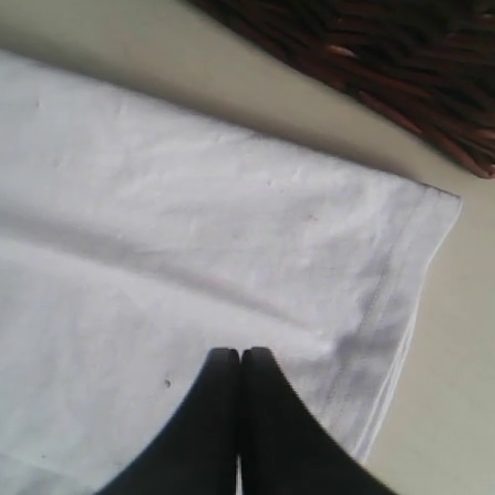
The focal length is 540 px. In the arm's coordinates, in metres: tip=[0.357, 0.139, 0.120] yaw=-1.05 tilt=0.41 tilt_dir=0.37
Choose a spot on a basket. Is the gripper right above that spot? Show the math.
Basket: at (484, 74)
Where the gripper would land: (209, 319)
Offset right in the picture ≈ 0.100 m
Offset up in the picture ≈ 0.100 m
Picture right, in the arm's axes = (cos(yaw), sin(yaw)) = (cos(-1.05), sin(-1.05)) = (0.498, -0.867)
Picture up, in the arm's axes = (-sin(yaw), cos(yaw)) = (0.867, 0.498)
Move = offset right × picture right + offset up × picture up = 0.100 × (0.498, -0.867) + 0.100 × (0.867, 0.498) = (0.137, -0.037) m
Target = tip + move = (0.357, 0.139) + (0.137, -0.037) = (0.494, 0.102) m
Length of the move = √(0.137² + (-0.037)²) = 0.142 m
Lined up (within 0.02 m)? 0.142 ≥ 0.02, so no
